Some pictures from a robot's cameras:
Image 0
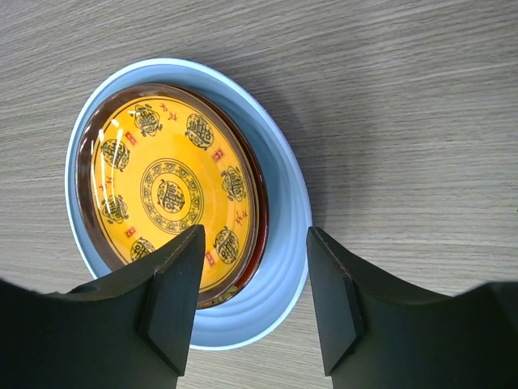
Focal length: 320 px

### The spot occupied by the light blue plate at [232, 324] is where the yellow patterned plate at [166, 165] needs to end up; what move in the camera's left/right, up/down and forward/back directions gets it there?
right 4.4 cm, down 11.2 cm and forward 1.0 cm

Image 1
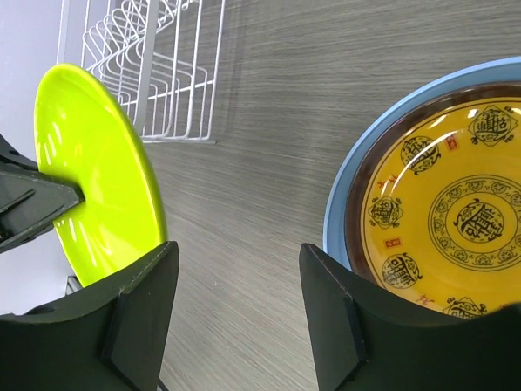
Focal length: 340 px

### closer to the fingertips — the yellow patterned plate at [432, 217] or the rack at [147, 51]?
the yellow patterned plate

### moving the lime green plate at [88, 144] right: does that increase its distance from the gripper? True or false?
false

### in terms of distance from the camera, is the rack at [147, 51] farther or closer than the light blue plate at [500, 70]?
farther

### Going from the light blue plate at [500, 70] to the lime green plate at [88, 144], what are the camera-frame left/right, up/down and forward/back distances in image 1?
left 23.2 cm, down 3.4 cm and forward 3.1 cm

